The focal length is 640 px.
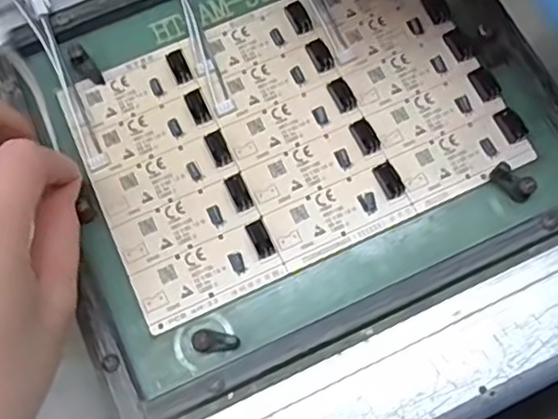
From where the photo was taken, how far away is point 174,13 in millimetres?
327

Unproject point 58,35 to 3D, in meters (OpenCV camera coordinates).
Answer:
(-0.108, -0.085, 0.315)

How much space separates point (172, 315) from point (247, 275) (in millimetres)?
37

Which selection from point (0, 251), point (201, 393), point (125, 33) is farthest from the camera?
point (125, 33)

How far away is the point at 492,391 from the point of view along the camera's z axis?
0.264m

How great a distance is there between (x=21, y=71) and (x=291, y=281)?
16.2 cm

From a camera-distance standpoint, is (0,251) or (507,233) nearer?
(0,251)

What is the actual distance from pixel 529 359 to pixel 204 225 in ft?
0.496

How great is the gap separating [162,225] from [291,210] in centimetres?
6.0

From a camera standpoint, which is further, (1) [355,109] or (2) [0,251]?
(1) [355,109]

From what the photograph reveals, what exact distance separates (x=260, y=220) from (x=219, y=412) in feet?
0.280

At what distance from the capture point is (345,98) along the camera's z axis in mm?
308

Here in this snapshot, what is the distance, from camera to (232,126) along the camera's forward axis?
30.9 cm

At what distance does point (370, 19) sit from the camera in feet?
1.072

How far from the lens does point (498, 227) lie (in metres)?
0.296

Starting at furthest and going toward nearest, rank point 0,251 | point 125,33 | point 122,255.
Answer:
point 125,33 > point 122,255 > point 0,251

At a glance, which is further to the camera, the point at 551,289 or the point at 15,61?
the point at 15,61

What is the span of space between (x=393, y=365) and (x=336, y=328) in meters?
0.028

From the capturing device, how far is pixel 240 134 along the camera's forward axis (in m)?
0.308

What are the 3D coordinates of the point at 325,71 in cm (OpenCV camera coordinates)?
(2.3, -6.9, 31.7)

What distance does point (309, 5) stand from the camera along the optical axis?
32.3 centimetres

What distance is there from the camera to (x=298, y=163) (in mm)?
304

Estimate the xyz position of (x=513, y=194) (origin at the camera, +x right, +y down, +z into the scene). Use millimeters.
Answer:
(108, -7, 294)
